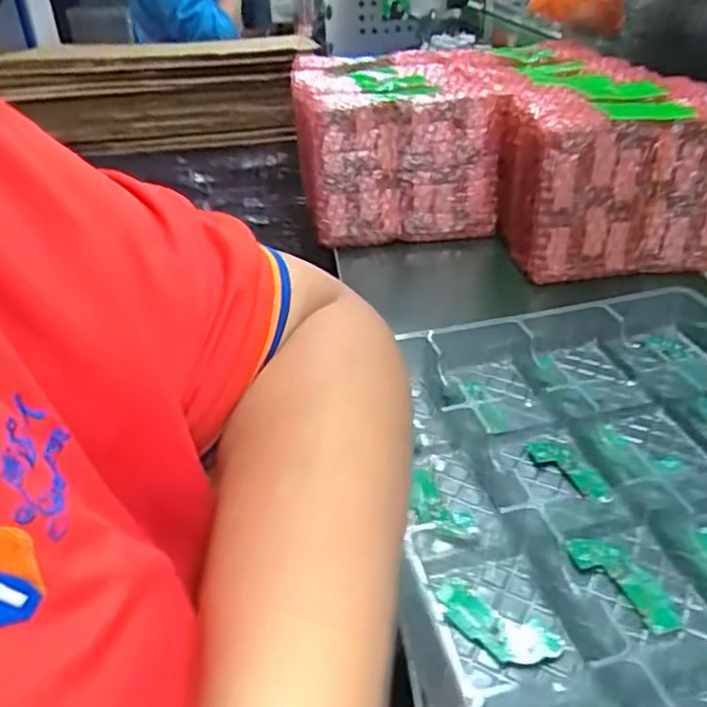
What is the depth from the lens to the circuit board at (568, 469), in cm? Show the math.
Edges: (527, 443), (610, 495)
Physical size across the view: about 6.2 cm
Size in the image = sqrt((610 - 527)^2 + (495 - 443)^2) = 98 px
Focal length: about 650 px
Distance = focal length * physical size / size in the image = 650 * 6.2 / 98 = 41.1 cm
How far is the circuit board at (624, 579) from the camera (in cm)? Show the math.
Edges: (574, 538), (682, 628)
Physical size across the view: about 7.4 cm
Size in the image = sqrt((682 - 574)^2 + (628 - 538)^2) = 141 px
Distance = focal length * physical size / size in the image = 650 * 7.4 / 141 = 34.1 cm
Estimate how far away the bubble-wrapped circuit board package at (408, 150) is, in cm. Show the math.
Edges: (297, 147), (499, 147)
Physical size across the view: about 24.6 cm
Size in the image = 499 - 297 = 202 px
Distance = focal length * physical size / size in the image = 650 * 24.6 / 202 = 79.2 cm
